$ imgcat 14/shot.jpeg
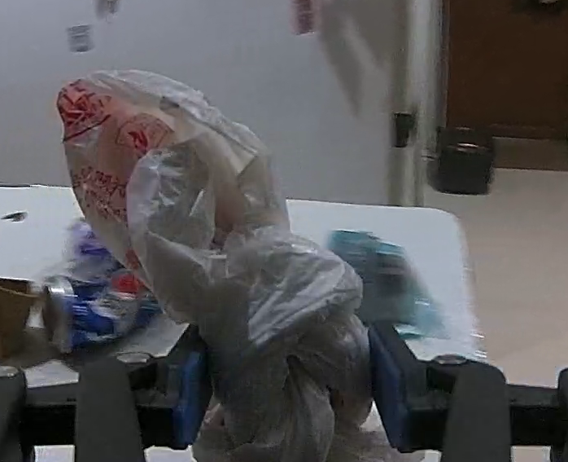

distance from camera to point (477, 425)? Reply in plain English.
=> I'd say 81 millimeters.
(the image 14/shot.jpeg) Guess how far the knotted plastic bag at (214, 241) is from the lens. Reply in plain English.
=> The camera is 131 millimeters from the knotted plastic bag at (214, 241).
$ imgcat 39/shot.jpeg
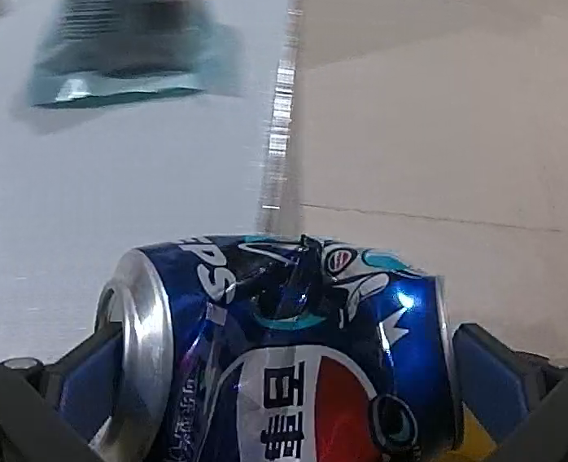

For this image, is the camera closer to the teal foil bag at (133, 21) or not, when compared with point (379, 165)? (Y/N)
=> Y
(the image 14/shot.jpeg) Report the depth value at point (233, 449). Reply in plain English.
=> Roughly 126 millimeters from the viewpoint.
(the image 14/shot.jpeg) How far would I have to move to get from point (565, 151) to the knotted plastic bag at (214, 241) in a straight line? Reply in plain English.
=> That's roughly 3183 millimeters.
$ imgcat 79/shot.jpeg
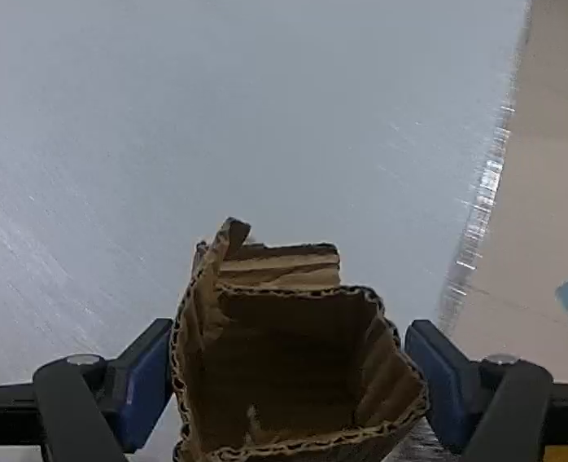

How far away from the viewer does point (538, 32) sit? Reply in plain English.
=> 1767 millimeters, roughly.
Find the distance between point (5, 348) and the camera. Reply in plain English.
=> It's 209 millimeters away.
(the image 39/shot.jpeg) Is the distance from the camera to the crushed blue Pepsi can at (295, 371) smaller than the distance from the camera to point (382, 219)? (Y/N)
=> Y
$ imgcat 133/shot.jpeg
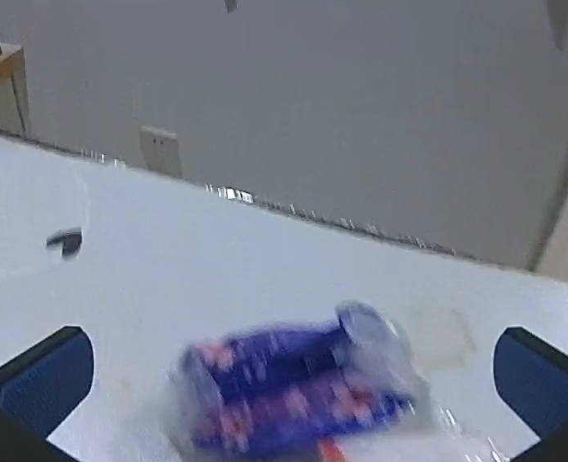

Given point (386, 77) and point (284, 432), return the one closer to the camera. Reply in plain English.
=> Should be point (284, 432).
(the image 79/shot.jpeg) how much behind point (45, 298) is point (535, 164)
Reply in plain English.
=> 1187 millimeters farther.
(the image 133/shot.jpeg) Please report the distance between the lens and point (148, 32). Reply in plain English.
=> Roughly 1021 millimeters.
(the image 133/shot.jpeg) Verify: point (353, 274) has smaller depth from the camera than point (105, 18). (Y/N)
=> Y
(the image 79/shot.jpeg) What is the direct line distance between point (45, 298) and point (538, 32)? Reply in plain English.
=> Around 1912 millimeters, point to point.
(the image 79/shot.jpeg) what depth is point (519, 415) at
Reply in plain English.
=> Somewhere near 81 millimeters.
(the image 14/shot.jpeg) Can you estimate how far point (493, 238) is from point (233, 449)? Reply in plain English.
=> Straight line: 2187 millimeters.
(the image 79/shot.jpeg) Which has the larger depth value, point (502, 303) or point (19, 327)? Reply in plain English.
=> point (502, 303)
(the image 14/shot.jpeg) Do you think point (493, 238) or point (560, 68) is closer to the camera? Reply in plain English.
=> Point (493, 238) is the nearer one.
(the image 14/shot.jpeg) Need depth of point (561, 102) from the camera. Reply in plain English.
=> About 2874 millimeters from the camera.
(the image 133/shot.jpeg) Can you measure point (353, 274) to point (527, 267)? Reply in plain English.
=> Roughly 808 millimeters.
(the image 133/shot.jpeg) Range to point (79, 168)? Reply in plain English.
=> It's roughly 421 millimeters from the lens.
